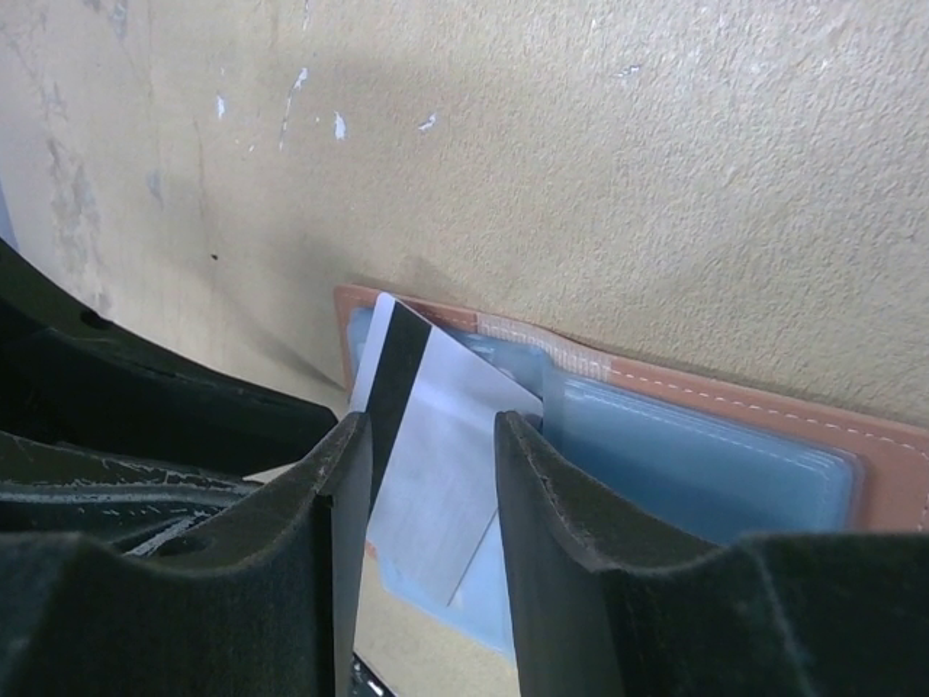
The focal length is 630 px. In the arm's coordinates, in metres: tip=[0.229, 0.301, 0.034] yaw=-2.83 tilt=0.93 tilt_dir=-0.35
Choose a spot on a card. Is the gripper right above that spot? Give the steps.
Card: pixel (443, 465)
Going straight down, the gripper lands at: (479, 402)
Gap right in the picture ≈ -0.011 m
Gap up in the picture ≈ -0.022 m
Picture right, in the arm's axes = (cos(yaw), sin(yaw)) = (cos(-2.83), sin(-2.83)) = (-0.952, -0.307)
Picture up, in the arm's axes = (-sin(yaw), cos(yaw)) = (0.307, -0.952)
Move = gap right * picture right + gap up * picture up = -0.011 * (-0.952, -0.307) + (-0.022) * (0.307, -0.952) = (0.004, 0.024) m
Target = tip + move = (0.229, 0.301) + (0.004, 0.024) = (0.233, 0.325) m
Distance to move = sqrt(0.004^2 + 0.024^2) = 0.024 m
Lined up (within 0.02 m)? 0.024 >= 0.02, so no
